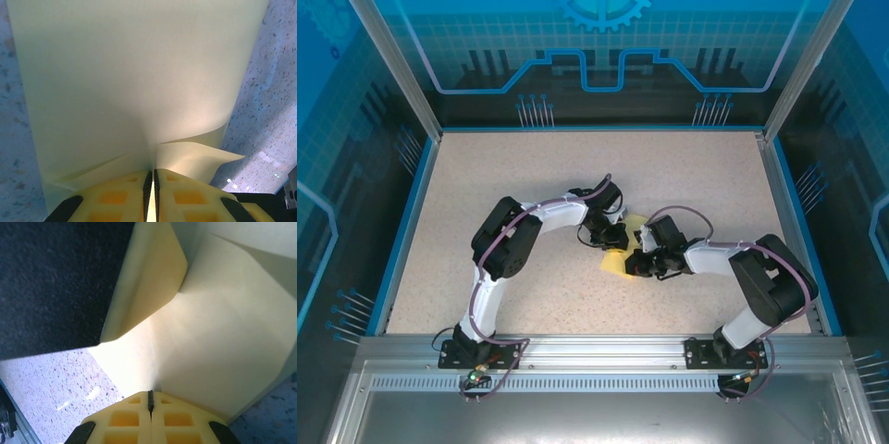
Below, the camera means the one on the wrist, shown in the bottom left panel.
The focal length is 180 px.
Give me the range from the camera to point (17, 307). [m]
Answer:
The depth is 0.037 m.
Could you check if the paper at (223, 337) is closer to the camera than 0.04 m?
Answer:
No
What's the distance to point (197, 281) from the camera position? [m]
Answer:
Estimated at 0.070 m.
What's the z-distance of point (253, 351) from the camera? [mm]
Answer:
About 62 mm from the camera.
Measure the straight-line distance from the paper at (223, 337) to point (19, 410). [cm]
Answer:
Looks like 34.9 cm.
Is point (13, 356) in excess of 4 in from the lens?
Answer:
No
